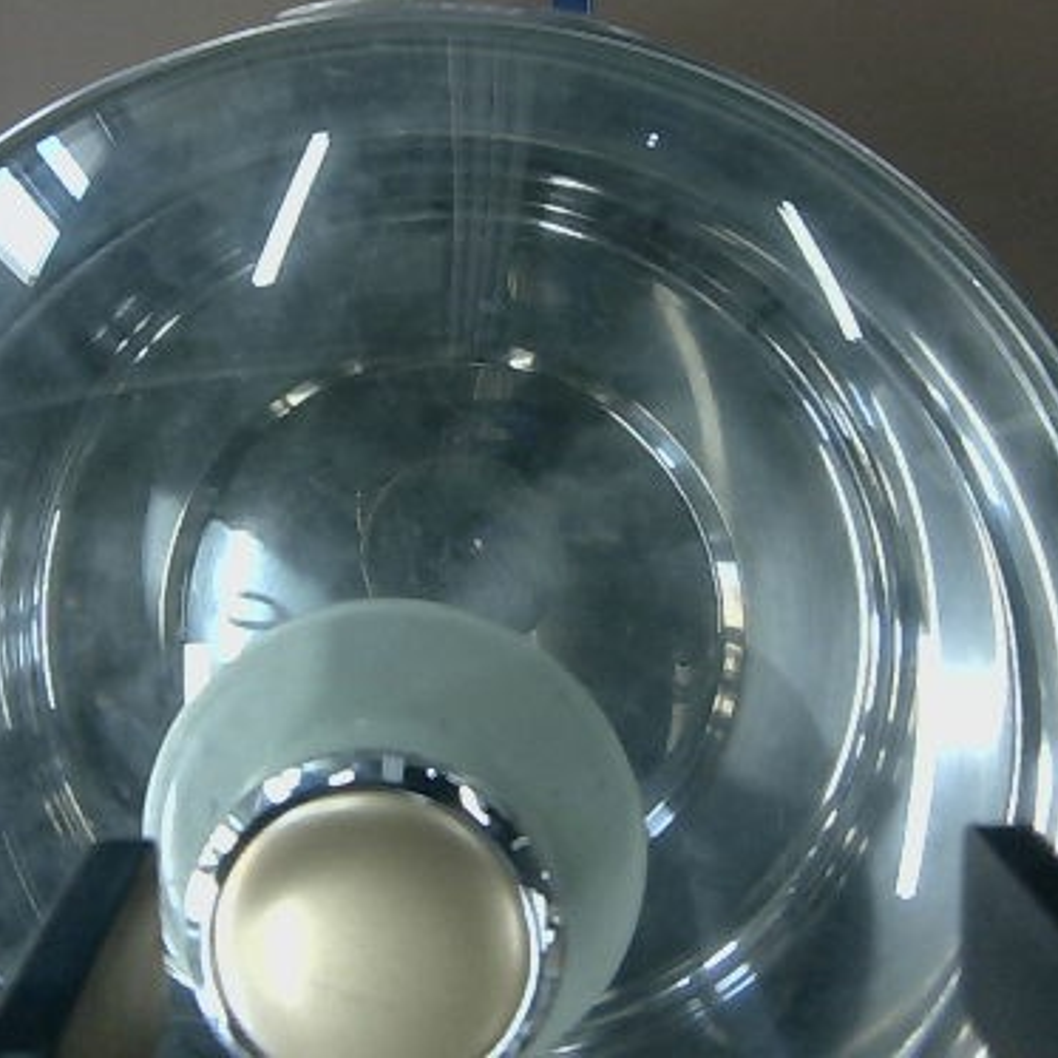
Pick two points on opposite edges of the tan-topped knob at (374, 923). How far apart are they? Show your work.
Real size ≈ 3.9 cm
Edge pixels: (208, 923), (534, 923)
Size in pixels = 534 - 208 = 326 px
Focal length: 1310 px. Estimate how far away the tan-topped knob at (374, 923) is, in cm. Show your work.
Distance from the camera = focal length × real size / size in pixels = 1310 × 3.9 / 326 = 15.7 cm
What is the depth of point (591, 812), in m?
0.174
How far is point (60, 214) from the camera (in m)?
0.217
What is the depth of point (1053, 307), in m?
0.332
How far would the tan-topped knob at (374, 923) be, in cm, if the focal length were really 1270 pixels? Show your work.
Distance from the camera = focal length × real size / size in pixels = 1270 × 3.9 / 326 = 15.2 cm
